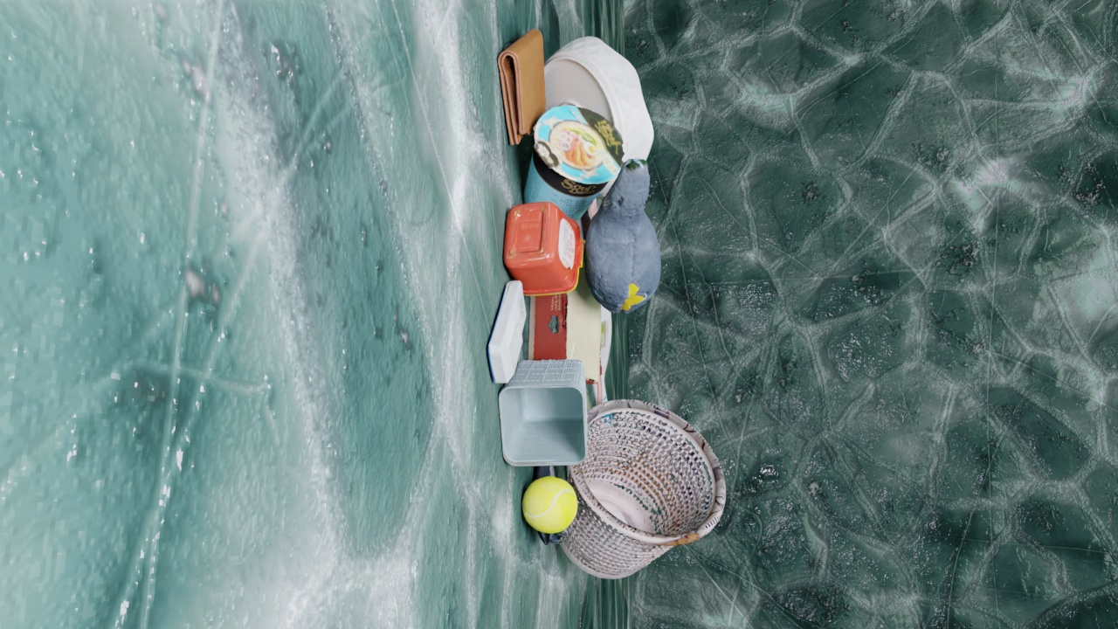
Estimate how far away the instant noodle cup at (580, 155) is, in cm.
95.6
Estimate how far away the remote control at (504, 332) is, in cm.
84.0
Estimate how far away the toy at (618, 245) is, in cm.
95.4
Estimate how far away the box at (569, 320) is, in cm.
103.0
